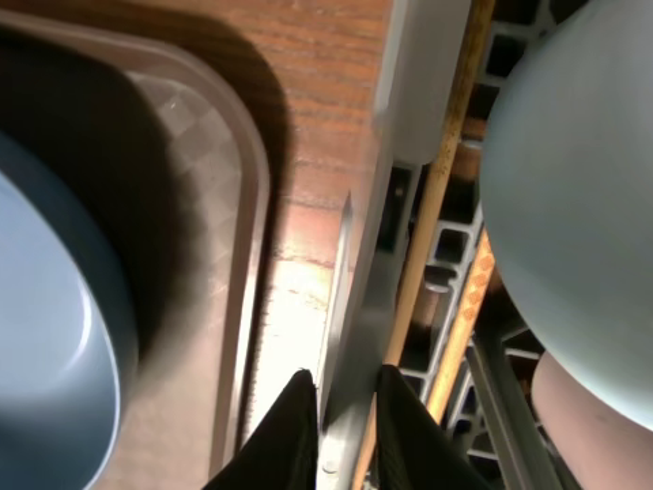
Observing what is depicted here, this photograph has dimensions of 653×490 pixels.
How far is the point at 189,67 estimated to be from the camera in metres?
0.163

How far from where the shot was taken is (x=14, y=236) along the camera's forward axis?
0.657 feet

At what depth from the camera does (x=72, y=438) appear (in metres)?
0.211

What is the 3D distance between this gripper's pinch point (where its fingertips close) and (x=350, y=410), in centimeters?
0.4

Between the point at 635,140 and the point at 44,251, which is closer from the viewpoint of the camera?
the point at 635,140

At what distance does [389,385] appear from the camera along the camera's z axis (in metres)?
0.087

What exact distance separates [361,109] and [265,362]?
125 millimetres

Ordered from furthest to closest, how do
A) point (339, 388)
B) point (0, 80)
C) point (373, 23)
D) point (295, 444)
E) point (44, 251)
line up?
point (44, 251)
point (0, 80)
point (373, 23)
point (339, 388)
point (295, 444)

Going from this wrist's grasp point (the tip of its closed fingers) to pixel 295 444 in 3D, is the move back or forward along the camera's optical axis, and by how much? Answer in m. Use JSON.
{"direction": "back", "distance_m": 0.028}

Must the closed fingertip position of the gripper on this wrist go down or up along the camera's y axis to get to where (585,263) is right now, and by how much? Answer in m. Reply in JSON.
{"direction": "up", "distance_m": 0.031}

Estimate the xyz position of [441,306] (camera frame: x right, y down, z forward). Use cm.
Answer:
(4.5, 2.4, 17.2)

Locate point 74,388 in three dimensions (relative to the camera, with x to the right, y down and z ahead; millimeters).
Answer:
(-125, 71, 220)

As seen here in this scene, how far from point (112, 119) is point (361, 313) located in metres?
0.147

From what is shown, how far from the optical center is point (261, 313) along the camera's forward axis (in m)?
0.205

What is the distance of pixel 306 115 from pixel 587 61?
0.349 feet

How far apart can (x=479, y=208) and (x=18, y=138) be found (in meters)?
0.190

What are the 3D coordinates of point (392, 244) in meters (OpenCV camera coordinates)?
(0.014, 0.000, 0.093)

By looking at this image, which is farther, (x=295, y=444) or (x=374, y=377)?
(x=374, y=377)

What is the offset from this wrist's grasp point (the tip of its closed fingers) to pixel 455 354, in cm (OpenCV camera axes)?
(4.8, 0.8, 7.5)

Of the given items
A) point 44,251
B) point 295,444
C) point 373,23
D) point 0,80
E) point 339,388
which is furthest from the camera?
point 44,251

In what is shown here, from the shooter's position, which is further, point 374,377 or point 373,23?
point 373,23

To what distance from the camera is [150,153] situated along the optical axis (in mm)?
183

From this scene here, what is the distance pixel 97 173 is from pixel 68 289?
0.058 metres

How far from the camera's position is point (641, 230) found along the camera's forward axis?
78 mm

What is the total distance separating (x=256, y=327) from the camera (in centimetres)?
20.8

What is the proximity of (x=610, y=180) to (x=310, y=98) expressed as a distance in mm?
116

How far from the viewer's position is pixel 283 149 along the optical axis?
177 mm
